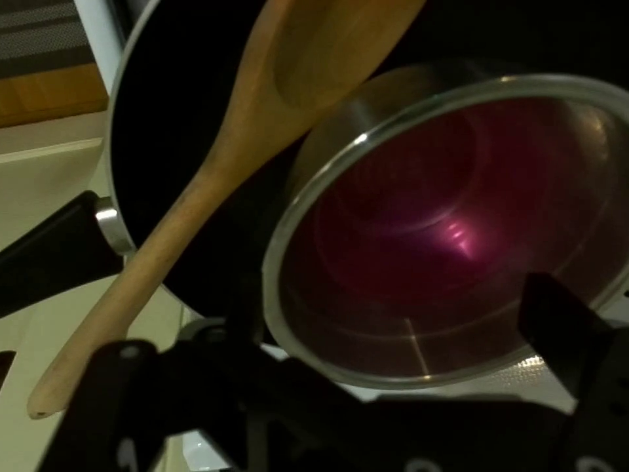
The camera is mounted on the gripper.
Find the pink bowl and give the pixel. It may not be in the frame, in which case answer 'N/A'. x=447, y=210
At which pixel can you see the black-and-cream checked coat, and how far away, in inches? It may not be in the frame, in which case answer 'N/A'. N/A
